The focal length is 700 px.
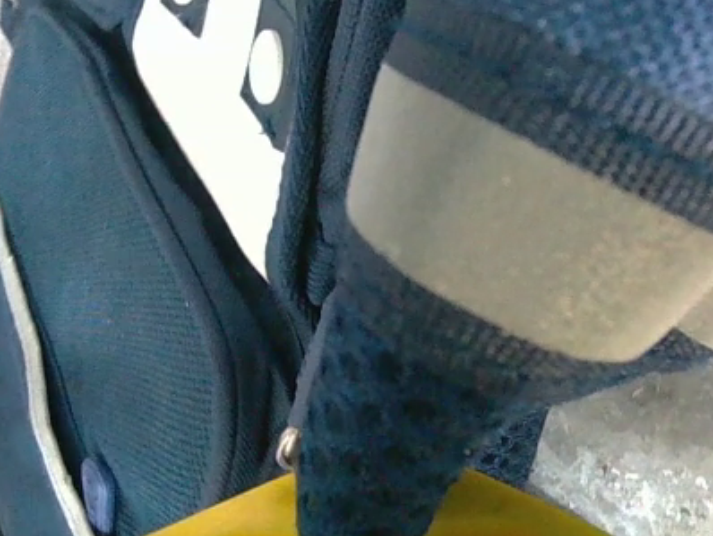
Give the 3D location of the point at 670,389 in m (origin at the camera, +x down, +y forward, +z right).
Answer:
(0.031, 0.180, 0.081)

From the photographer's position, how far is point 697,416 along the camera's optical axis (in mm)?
177

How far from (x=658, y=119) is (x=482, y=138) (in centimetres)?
1.2

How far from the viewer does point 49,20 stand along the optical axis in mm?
238

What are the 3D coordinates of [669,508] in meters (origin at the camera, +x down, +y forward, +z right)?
(0.063, 0.187, 0.083)

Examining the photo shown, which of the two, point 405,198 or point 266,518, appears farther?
point 266,518

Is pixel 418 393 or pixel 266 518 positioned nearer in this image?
pixel 418 393

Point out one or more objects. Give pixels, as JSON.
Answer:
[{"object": "bag", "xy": [124, 276]}]

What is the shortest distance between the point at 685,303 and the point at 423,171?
0.02 m

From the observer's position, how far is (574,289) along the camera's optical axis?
0.165 feet

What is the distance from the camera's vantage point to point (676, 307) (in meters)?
0.05

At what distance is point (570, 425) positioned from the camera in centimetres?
20.4

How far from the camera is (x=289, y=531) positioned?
7.3 centimetres

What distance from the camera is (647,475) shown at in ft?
0.62

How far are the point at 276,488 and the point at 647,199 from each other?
5.3 cm

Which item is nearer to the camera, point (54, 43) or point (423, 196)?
point (423, 196)

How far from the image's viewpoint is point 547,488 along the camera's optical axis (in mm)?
214
